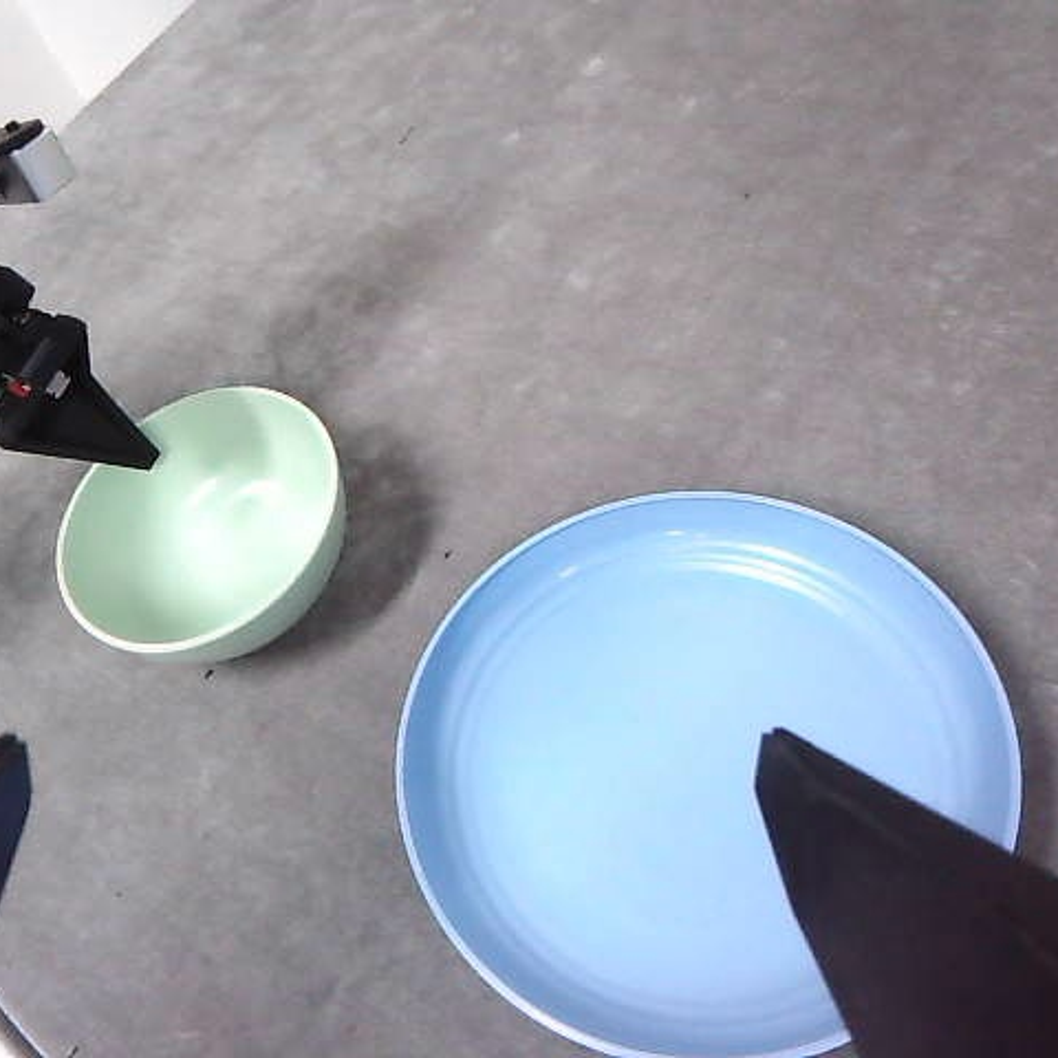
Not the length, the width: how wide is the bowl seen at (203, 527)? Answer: 0.134m
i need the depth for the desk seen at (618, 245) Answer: 0.515m
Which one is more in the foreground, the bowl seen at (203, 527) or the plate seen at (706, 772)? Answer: the plate
